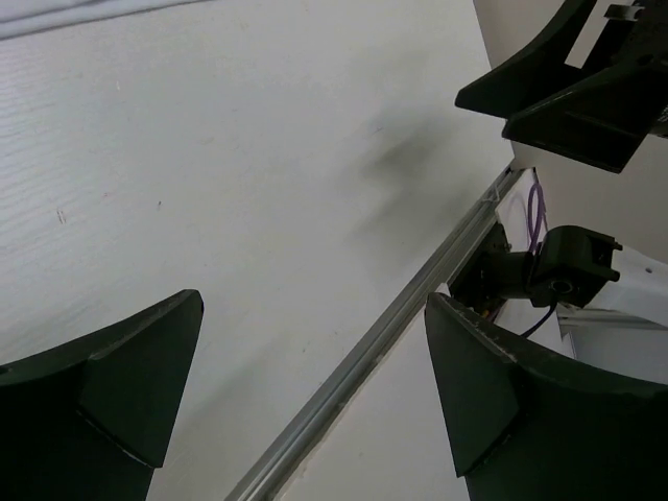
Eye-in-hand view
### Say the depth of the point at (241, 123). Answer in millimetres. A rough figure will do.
289

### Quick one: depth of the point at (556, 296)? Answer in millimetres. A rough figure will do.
469

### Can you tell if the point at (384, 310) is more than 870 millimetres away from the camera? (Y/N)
N

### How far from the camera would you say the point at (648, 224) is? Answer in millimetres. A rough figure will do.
668

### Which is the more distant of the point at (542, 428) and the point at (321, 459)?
point at (321, 459)

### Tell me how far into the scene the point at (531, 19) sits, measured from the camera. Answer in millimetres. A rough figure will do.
618

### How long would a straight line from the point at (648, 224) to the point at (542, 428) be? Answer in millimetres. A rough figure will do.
783

